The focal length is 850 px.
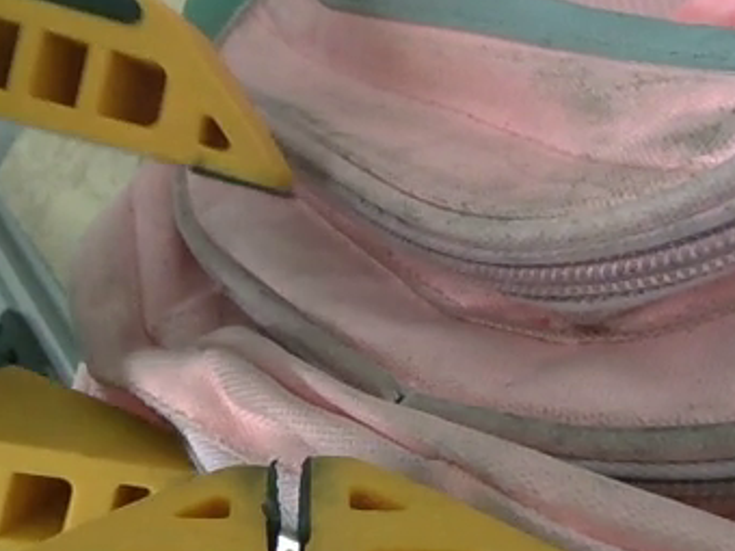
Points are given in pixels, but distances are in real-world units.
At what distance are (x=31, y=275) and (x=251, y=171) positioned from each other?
47.5 centimetres

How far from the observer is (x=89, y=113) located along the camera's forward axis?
4.63 inches

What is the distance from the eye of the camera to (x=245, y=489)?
0.08m

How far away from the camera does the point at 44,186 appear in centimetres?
58.8

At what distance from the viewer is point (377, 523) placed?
78mm

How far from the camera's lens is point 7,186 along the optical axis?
2.065 ft

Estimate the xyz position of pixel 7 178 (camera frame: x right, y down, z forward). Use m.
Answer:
(-0.282, -0.076, 0.636)

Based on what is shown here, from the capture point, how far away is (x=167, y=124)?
120mm

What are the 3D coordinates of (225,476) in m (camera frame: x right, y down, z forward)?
(-0.014, 0.020, 0.086)

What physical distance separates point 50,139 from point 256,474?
580 millimetres

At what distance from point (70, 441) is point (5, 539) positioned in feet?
0.05

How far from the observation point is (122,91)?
0.393ft

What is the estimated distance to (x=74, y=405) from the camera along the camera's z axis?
14.7 centimetres

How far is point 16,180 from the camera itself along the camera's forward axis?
2.051ft

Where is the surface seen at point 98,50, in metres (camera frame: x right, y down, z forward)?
(-0.038, -0.032, 0.115)
